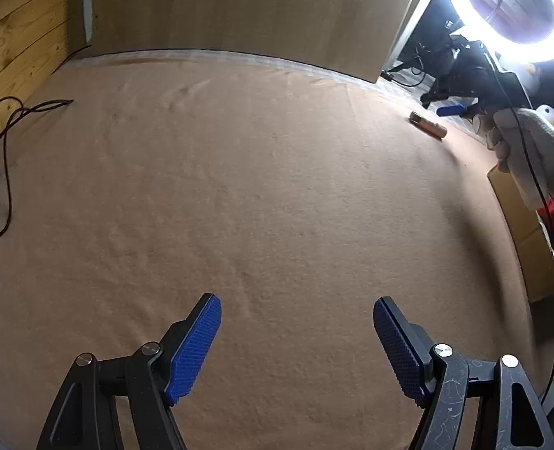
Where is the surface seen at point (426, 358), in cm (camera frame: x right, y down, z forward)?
(5.0, 4.6, 6.6)

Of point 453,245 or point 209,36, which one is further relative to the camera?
point 209,36

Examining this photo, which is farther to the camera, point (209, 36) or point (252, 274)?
point (209, 36)

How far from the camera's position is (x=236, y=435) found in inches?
4.79

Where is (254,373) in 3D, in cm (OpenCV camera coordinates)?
(-1.6, 9.8, 14.7)

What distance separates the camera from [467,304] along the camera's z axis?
0.664 feet

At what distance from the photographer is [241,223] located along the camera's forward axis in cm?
20.0

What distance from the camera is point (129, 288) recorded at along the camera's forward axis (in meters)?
0.156

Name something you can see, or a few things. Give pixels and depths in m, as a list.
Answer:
- bottle [428, 127]: 0.344 m

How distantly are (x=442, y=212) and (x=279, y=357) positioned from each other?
248 millimetres

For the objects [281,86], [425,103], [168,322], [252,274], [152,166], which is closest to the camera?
[168,322]

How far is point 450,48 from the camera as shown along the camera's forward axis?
1.087 ft

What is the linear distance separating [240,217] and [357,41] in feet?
1.237

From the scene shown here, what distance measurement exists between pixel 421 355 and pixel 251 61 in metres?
0.427

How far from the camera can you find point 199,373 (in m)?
0.140

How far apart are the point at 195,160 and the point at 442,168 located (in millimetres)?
329

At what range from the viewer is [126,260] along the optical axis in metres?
0.165

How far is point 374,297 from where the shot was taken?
190 millimetres
